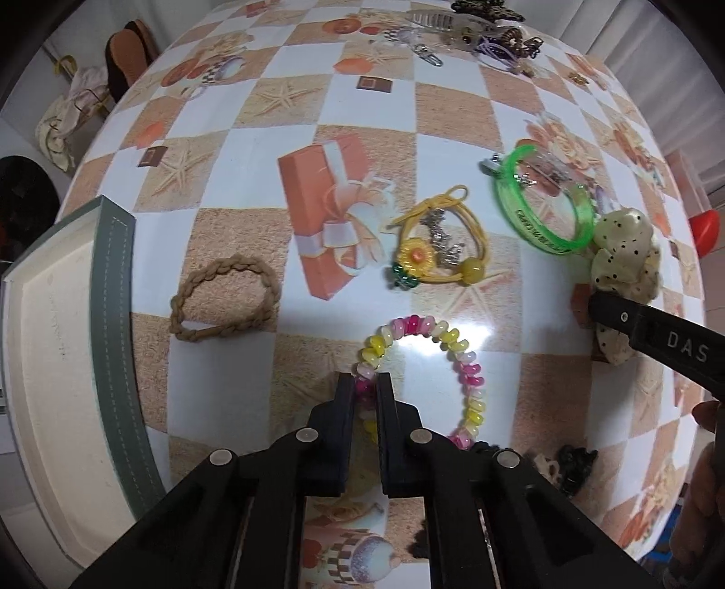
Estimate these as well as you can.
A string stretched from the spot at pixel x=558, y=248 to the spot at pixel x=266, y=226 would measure 17 cm.
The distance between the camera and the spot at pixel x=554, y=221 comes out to 15 cm.
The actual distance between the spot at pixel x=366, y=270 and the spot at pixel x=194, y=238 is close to 10 cm.
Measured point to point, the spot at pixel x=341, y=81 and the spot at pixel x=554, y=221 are 18 cm apart.
